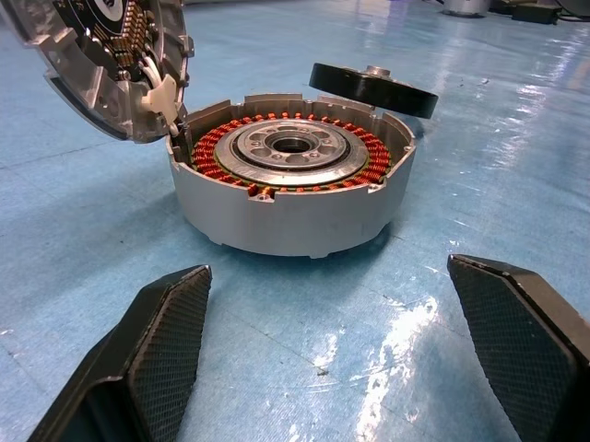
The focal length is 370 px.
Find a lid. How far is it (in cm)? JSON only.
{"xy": [371, 87], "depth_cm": 20.3}
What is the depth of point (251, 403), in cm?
9.2
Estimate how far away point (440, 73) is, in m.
0.377
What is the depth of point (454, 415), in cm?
9.3
